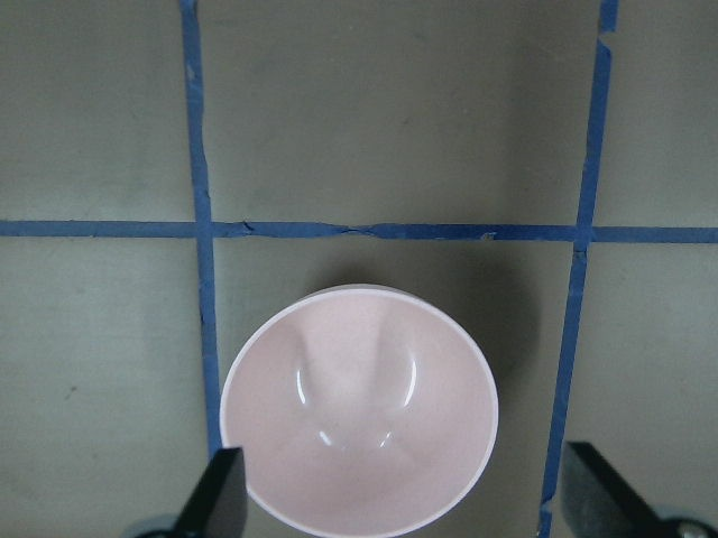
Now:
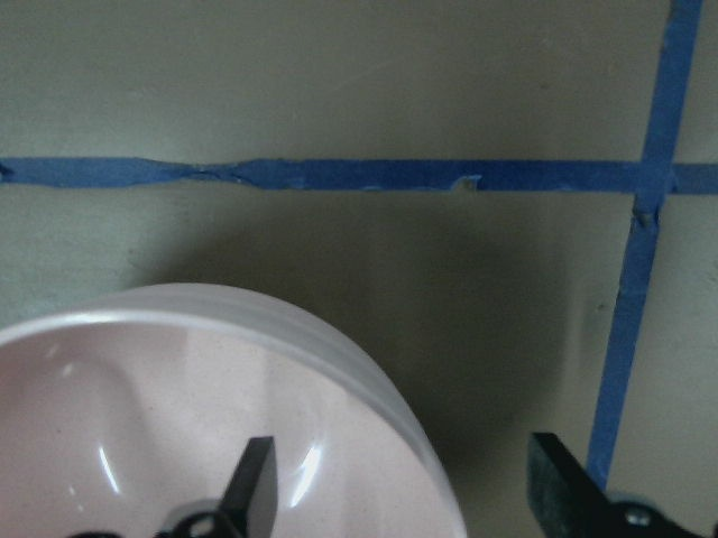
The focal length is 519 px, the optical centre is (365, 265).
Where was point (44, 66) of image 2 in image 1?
[278, 176]
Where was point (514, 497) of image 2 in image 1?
[514, 417]
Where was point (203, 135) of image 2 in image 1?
[355, 211]
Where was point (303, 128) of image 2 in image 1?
[406, 208]
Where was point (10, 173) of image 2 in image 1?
[251, 229]
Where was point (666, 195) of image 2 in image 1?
[590, 242]
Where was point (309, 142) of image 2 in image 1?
[409, 215]
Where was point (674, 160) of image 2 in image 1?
[592, 225]
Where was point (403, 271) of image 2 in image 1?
[454, 282]
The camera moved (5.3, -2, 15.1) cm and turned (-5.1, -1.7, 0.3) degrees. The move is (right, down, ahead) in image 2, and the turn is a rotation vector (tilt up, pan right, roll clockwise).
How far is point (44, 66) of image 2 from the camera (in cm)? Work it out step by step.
Match in image 1: (278, 176)
Lens distortion: small
With the camera's turn undone = (278, 176) rotated by (5.1, 1.7, -0.3) degrees = (292, 129)
Parallax in x = 292 - 44 = 248 px
Pixels from centre = 292 - 365 = -73 px
Depth = (focal length × move right - pixels from centre × move ahead) / parallax = (519 × 5.3 - (-73) × 15.1) / 248 = (2750.7 - (-1102.3)) / 248 = 3853 / 248 = 15.5 cm
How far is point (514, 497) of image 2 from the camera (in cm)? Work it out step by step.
Match in image 1: (514, 417)
Lens distortion: small
With the camera's turn undone = (514, 417) rotated by (5.1, 1.7, -0.3) degrees = (528, 368)
Parallax in y = 368 - 497 = -129 px
Pixels from centre = 368 - 265 = 103 px
Depth = (focal length × move down - pixels from centre × move ahead) / parallax = (519 × (-2) - 103 × 15.1) / (-129) = (-1038 - 1555.3) / (-129) = -2593.3 / (-129) = 20.1 cm
